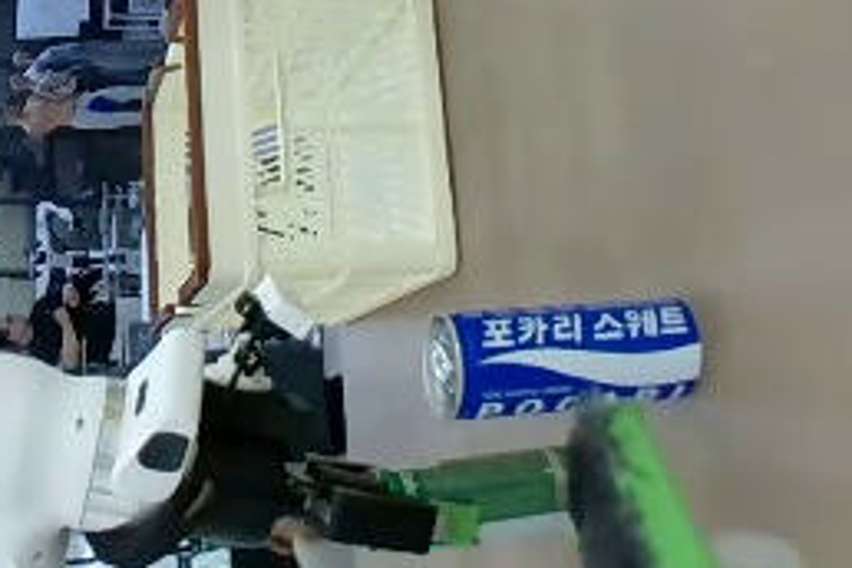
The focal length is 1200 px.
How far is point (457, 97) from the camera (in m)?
0.860
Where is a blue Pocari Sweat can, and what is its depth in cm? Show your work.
Position in the image: (530, 358)
Edge pixels: (558, 308), (566, 407)
Span in the image = sqrt((566 - 558)^2 + (407 - 308)^2) = 99 px
Real span: about 4.4 cm
Depth = focal length * real span / span in the image = 1200 * 4.4 / 99 = 53.3 cm
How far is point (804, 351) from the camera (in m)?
0.443
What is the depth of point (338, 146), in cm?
82.8
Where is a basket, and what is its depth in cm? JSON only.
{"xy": [295, 120], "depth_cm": 82.6}
